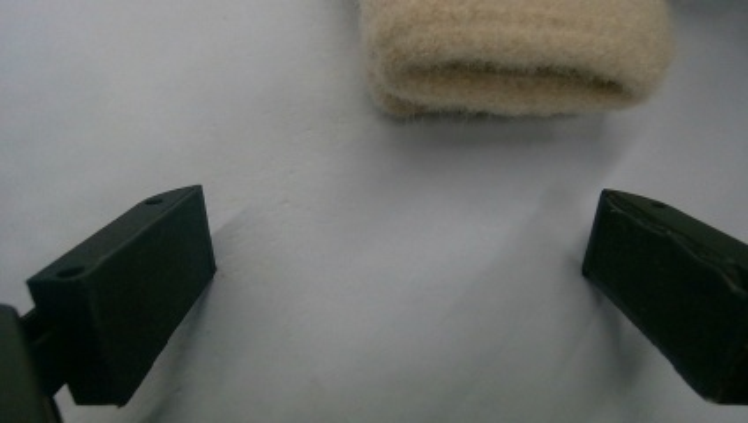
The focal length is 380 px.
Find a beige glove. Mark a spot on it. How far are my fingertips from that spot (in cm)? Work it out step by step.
Where the fingertips would meet: pixel (408, 218), depth ≈ 11.2 cm
Beige glove: pixel (512, 57), depth ≈ 8.3 cm
Forward = object depth - fingertip depth = 8.3 - 11.2 = -2.9 cm
Right of the fingertips ≈ 2.0 cm
Down from the fingertips ≈ -3.6 cm
Total distance = √(forward² + right² + down²) = √((-2.9)² + 2.0² + (-3.6)²) = 5.0 cm
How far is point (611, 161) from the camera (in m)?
0.114
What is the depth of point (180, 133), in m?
0.113
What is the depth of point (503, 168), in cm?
11.2
